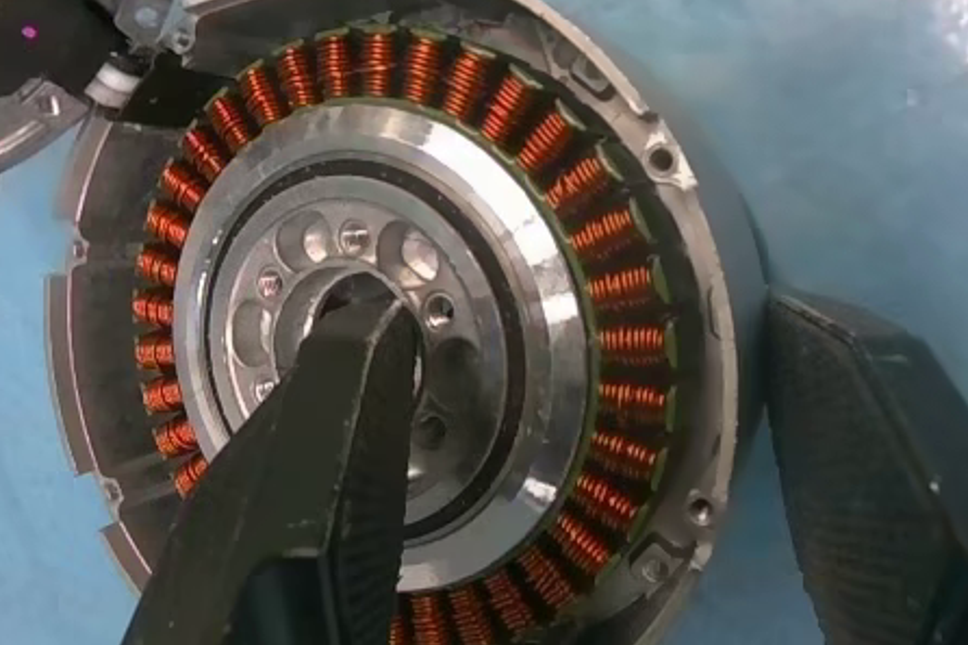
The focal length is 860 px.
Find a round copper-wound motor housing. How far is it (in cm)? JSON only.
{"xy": [415, 133], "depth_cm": 10.0}
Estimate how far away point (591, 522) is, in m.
0.097
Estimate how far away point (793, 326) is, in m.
0.094
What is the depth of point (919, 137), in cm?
9.3
